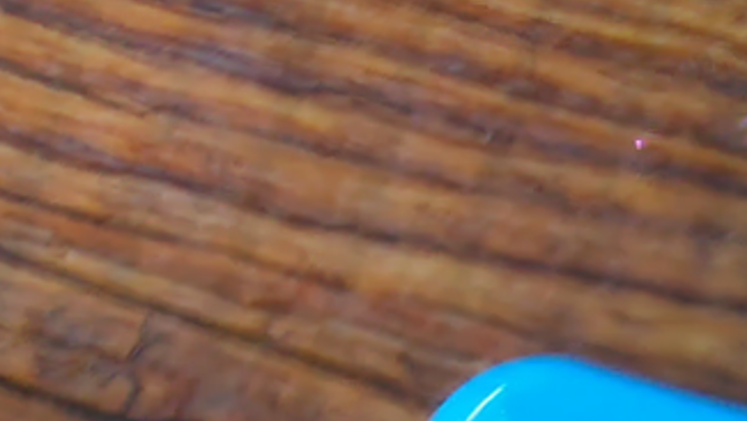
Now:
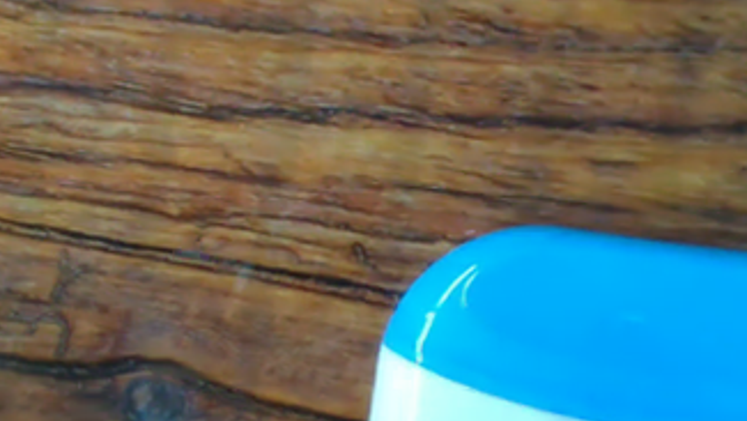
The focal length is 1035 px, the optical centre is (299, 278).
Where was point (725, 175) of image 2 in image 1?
[727, 344]
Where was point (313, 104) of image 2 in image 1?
[383, 228]
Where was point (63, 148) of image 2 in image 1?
[160, 230]
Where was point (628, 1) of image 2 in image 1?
[658, 188]
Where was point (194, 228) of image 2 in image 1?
[263, 317]
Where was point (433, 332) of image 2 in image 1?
out of view
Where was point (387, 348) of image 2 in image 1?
out of view
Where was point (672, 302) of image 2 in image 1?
out of view
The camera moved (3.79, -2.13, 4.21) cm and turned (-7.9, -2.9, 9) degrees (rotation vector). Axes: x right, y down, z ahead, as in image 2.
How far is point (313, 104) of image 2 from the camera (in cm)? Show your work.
Match in image 1: (383, 228)
Lens distortion: small
With the camera's turn undone = (383, 228) rotated by (7.9, 2.9, -9) degrees = (417, 66)
Parallax in x = 417 - 313 = 104 px
Pixels from centre = 417 - 299 = 118 px
Depth = (focal length · move right - pixels from centre · move ahead) / parallax = (1035 · 3.79 - 118 · 4.21) / 104 = (3922.65 - 496.78) / 104 = 3425.87 / 104 = 32.9 cm
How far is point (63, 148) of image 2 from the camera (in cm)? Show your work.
Match in image 1: (160, 230)
Lens distortion: small
With the camera's turn undone = (160, 230) rotated by (7.9, 2.9, -9) degrees = (194, 105)
Parallax in x = 194 - 63 = 131 px
Pixels from centre = 194 - 299 = -105 px
Depth = (focal length · move right - pixels from centre · move ahead) / parallax = (1035 · 3.79 - (-105) · 4.21) / 131 = (3922.65 - (-442.05)) / 131 = 4364.7 / 131 = 33.3 cm
